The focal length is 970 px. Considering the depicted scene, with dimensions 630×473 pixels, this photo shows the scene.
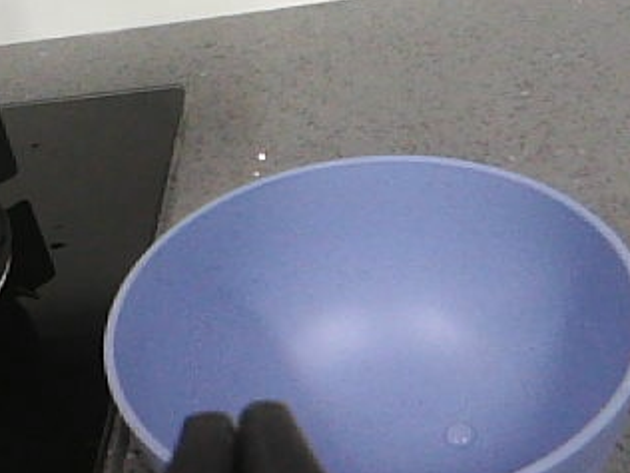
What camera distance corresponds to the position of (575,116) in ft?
1.604

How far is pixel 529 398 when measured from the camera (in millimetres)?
317

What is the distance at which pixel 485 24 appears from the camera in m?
0.579

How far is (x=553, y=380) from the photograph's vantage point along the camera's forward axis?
12.11 inches

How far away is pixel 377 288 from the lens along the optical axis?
14.15 inches

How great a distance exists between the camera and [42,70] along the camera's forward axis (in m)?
0.605

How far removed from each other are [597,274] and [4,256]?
25.5cm

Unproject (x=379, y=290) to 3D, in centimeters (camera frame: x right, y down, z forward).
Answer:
(2.3, 2.0, 35.9)

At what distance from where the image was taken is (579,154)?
1.515ft

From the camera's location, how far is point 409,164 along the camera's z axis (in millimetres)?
338

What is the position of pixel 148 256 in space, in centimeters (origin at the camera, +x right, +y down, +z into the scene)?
(-5.3, 0.6, 31.0)

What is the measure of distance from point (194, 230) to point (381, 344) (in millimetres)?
81

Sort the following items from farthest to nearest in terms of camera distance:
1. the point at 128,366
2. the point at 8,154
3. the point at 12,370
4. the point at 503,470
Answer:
the point at 8,154, the point at 12,370, the point at 503,470, the point at 128,366

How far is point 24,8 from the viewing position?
24.82 inches

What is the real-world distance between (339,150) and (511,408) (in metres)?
0.205

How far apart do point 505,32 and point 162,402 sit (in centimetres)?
35.2

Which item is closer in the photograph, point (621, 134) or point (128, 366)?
point (128, 366)

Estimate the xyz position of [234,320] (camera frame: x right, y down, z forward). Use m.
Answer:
(-0.029, 0.030, 0.349)

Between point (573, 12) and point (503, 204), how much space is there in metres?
0.294

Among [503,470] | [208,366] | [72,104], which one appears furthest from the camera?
[72,104]

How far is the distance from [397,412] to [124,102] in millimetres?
284

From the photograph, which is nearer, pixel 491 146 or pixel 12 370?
pixel 12 370

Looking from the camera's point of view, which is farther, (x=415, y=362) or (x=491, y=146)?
(x=491, y=146)
